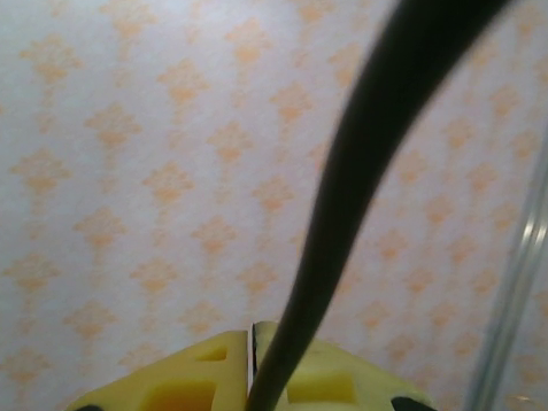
(1) What depth would a depth sensor at the camera report for the spot at (395, 250)? Reply in plain English.
Solution: Approximately 28.3 inches.
(2) What's the depth of the spot at (153, 134) in this frame? Reply in plain English.
Solution: Approximately 20.6 inches.
(3) What is the distance between the camera and the spot at (325, 124)? Reply in plain English.
Solution: The spot at (325, 124) sits about 23.9 inches away.
(4) How far is the spot at (205, 235) from where the picture was taken? Reply in plain English.
Solution: 23.1 inches, roughly.
